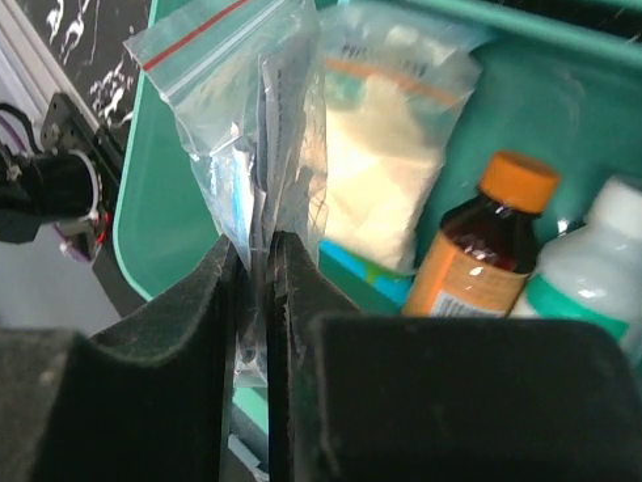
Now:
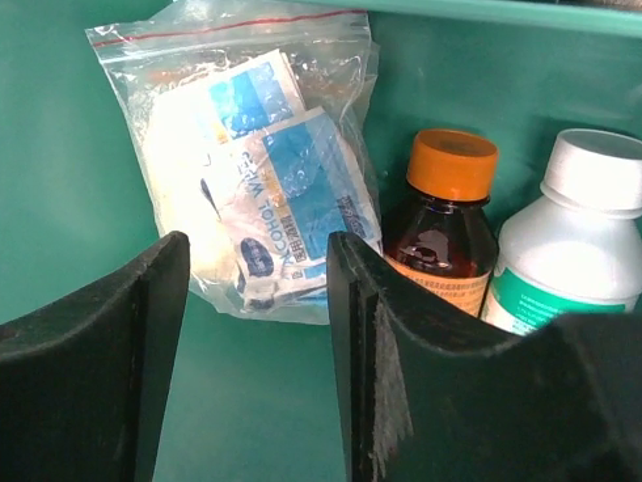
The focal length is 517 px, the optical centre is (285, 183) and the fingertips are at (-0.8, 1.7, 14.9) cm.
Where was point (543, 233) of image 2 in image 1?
[576, 250]
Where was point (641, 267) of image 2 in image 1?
out of view
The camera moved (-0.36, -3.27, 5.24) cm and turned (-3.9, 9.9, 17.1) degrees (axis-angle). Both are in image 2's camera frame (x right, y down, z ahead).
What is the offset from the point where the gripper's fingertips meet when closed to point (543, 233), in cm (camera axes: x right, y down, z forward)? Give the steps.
Match in image 1: (576, 250)
Lens distortion: small
Corrected for the turn = (576, 250) rotated by (3.9, -9.9, -17.1) degrees = (470, 142)
Shift in y = 142 - 233 = -91 px
Pixels from centre = 142 - 183 = -41 px
Depth = (focal length * move down - pixels from centre * move ahead) / shift = (517 * (-3.27) - (-41) * 5.24) / (-91) = (-1690.59 - (-214.84)) / (-91) = -1475.75 / (-91) = 16.2 cm
Right of the camera = (x - centre x) * depth / focal length = (543 - 285) * 16.2 / 517 = 8.1 cm
Down from the camera = (y - centre y) * depth / focal length = (233 - 183) * 16.2 / 517 = 1.6 cm
From the fingertips = (right, down, depth) - fingertips = (8.1, 1.6, 16.2) - (-0.8, 1.7, 14.9) = (8.9, -0.1, 1.3) cm
If I closed now, would that point be between the fingertips? no
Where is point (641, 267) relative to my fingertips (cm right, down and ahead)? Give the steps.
Match in image 1: out of view, so can't triangulate
Estimated depth: about 15.3 cm
Right of the camera: about 10.7 cm
Down from the camera: about 2.5 cm
From the fingertips = (right, down, depth) - fingertips = (10.7, 2.5, 15.3) - (-0.8, 1.7, 14.9) = (11.5, 0.8, 0.4) cm
If I closed now, would that point be between the fingertips? no
